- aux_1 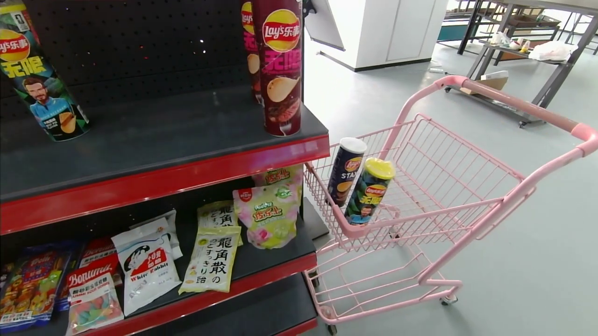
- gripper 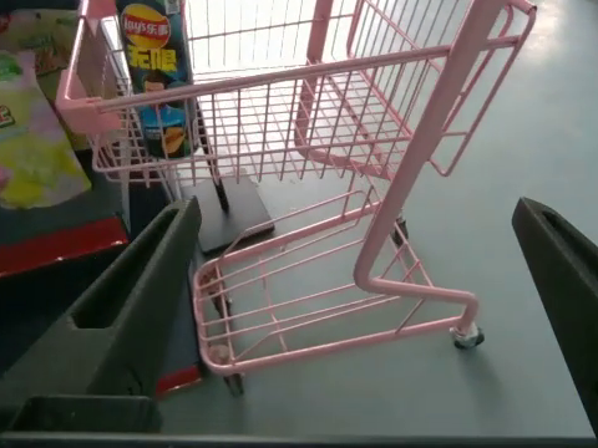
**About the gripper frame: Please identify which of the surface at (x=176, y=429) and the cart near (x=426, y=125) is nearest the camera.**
the cart near (x=426, y=125)

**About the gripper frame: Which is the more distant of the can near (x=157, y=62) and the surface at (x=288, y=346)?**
the surface at (x=288, y=346)

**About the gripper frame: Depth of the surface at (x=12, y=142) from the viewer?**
21.4 inches

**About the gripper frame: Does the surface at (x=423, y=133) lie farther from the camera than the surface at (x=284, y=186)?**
no

